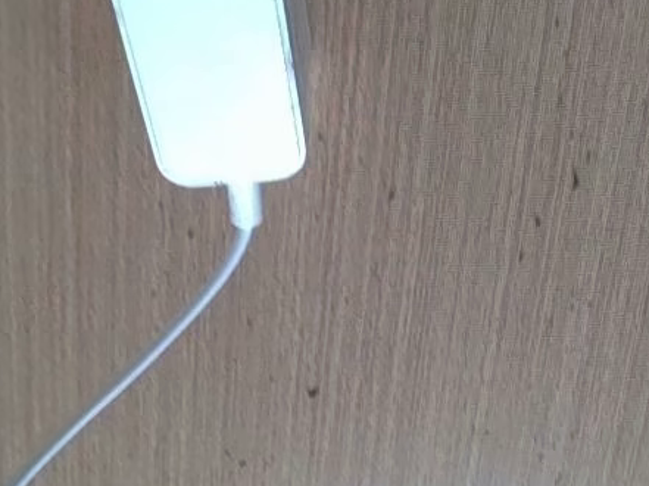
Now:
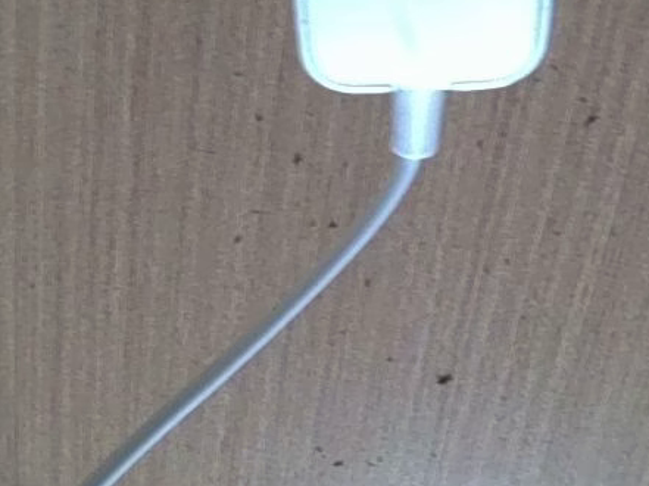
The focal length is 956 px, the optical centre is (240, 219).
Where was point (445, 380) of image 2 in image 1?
[314, 394]
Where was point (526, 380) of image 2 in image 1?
[372, 390]
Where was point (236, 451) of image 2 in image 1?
[166, 457]
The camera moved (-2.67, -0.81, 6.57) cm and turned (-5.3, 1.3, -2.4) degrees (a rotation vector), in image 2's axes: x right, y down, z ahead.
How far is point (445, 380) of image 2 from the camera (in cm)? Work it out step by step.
Same point in image 1: (314, 394)
Lens distortion: small
With the camera's turn undone = (314, 394) rotated by (5.3, -1.3, 2.4) degrees = (286, 306)
Parallax in x = 286 - 445 = -159 px
Pixels from centre = 286 - 240 = 46 px
Depth = (focal length * move right - pixels from centre * move ahead) / parallax = (956 * (-2.67) - 46 * 6.57) / (-159) = (-2552.52 - 302.22) / (-159) = -2854.74 / (-159) = 18.0 cm
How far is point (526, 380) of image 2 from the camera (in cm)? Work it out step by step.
Same point in image 1: (372, 390)
Lens distortion: small
With the camera's turn undone = (372, 390) rotated by (5.3, -1.3, 2.4) degrees = (343, 304)
Parallax in x = 343 - 526 = -183 px
Pixels from centre = 343 - 240 = 103 px
Depth = (focal length * move right - pixels from centre * move ahead) / parallax = (956 * (-2.67) - 103 * 6.57) / (-183) = (-2552.52 - 676.71) / (-183) = -3229.23 / (-183) = 17.6 cm
